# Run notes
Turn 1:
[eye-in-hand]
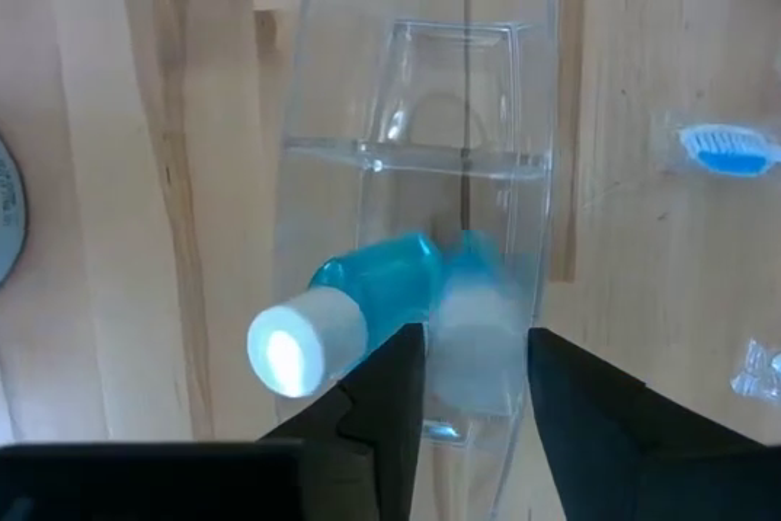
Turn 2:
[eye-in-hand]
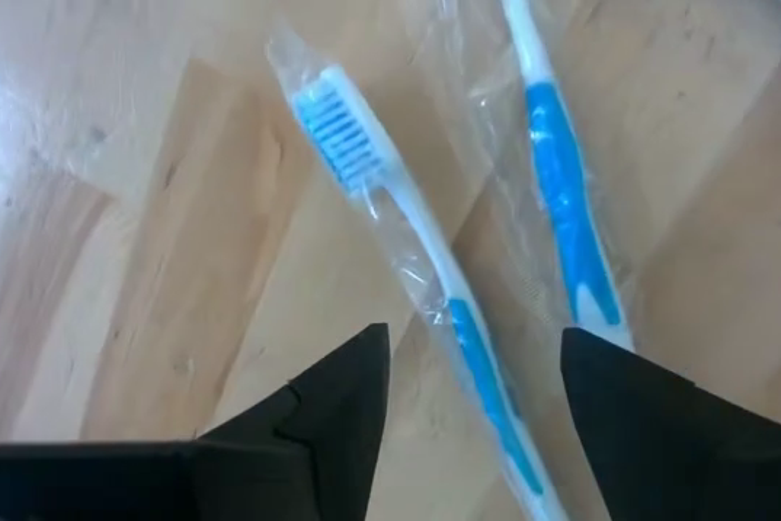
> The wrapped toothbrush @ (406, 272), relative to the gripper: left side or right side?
Left
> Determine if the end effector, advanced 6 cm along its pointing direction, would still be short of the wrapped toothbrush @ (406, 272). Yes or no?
No
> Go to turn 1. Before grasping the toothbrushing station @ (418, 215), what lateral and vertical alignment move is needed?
Left: 1.7 cm and up: 0.6 cm
